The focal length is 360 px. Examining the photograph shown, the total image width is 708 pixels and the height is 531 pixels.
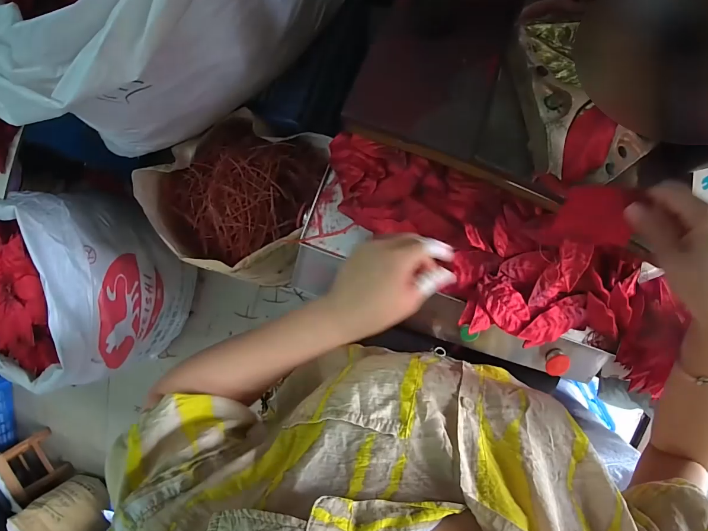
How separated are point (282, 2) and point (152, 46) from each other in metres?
0.235

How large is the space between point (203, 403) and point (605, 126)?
0.444 meters

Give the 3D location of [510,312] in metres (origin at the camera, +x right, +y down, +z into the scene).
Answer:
(0.198, 0.059, 0.429)

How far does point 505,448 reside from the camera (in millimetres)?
238

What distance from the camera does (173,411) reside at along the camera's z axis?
0.253m

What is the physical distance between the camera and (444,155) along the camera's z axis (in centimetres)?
35.0

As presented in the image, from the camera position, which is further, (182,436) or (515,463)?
(182,436)

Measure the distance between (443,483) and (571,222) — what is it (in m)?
0.244

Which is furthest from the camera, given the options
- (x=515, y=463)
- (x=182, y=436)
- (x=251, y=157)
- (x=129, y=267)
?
(x=129, y=267)

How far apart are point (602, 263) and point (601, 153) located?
0.200 m

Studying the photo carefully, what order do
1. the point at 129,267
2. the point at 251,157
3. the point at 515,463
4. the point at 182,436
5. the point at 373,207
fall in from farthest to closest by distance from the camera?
1. the point at 129,267
2. the point at 251,157
3. the point at 373,207
4. the point at 182,436
5. the point at 515,463

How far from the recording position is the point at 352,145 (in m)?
0.449

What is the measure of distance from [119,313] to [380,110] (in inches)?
26.81

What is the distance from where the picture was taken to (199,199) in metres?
0.619

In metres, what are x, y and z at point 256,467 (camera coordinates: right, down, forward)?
(-0.069, 0.138, 0.217)

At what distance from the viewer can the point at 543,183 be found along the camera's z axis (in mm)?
308

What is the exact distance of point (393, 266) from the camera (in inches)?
13.47

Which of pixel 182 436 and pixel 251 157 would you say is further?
pixel 251 157

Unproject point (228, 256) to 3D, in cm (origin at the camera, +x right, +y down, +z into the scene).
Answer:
(-21.3, -1.5, 59.1)

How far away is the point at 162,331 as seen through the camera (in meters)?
0.962

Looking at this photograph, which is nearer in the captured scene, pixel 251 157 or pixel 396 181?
pixel 396 181

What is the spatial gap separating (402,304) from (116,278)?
0.647 meters

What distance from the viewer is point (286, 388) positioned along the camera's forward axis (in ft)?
1.486
